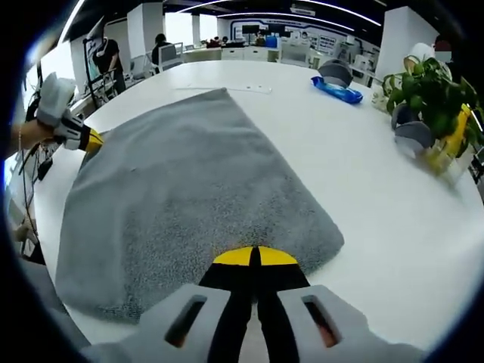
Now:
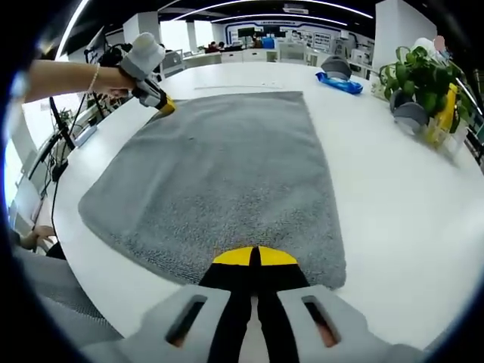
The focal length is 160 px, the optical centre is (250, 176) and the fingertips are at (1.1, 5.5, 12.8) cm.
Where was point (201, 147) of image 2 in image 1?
[147, 174]
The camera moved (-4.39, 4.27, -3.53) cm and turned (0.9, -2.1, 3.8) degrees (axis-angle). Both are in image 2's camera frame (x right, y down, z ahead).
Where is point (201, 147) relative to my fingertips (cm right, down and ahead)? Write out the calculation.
Same point in image 1: (147, 174)
Lens distortion: too large to triangulate
Depth: about 21.1 cm
Right of the camera: about -6.7 cm
Down from the camera: about -4.1 cm
Offset = (right, down, depth) - fingertips = (-6.7, -4.1, 21.1) - (1.1, 5.5, 12.8) = (-7.8, -9.6, 8.3) cm
Would the fingertips close on that exact spot? no
